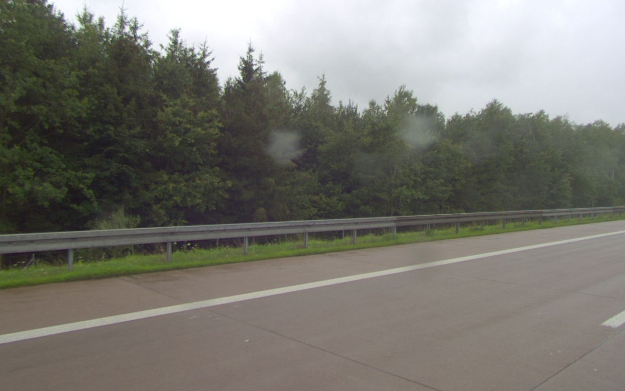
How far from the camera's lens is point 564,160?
64.8m

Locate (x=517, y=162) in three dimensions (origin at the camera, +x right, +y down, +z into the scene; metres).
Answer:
(24.20, -3.73, 58.58)

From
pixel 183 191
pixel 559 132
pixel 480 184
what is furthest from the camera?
pixel 559 132

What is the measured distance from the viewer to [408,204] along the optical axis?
39.9 meters

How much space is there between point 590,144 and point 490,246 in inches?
2858

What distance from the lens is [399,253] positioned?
39.1 ft

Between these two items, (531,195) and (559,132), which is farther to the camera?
(559,132)

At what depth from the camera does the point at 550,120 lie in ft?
262

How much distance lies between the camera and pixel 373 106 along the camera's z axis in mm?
58762

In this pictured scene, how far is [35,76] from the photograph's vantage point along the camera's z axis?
19.4m

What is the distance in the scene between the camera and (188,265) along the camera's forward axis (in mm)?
9387

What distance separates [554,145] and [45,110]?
66798 millimetres

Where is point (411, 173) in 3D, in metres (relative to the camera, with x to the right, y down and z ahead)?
(8.20, -1.74, 40.44)

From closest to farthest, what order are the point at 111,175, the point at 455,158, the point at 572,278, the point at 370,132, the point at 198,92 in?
1. the point at 572,278
2. the point at 111,175
3. the point at 198,92
4. the point at 370,132
5. the point at 455,158

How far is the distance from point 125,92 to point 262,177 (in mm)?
9836

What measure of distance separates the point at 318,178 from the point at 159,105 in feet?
51.6

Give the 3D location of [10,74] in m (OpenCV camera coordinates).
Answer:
(-12.21, -4.70, 18.44)

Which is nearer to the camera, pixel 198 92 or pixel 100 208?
pixel 100 208

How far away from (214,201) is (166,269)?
1674cm

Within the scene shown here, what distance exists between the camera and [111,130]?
23.0 meters

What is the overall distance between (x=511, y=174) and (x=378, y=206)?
76.5 ft

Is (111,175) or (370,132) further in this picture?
(370,132)

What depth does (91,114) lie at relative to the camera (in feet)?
76.0
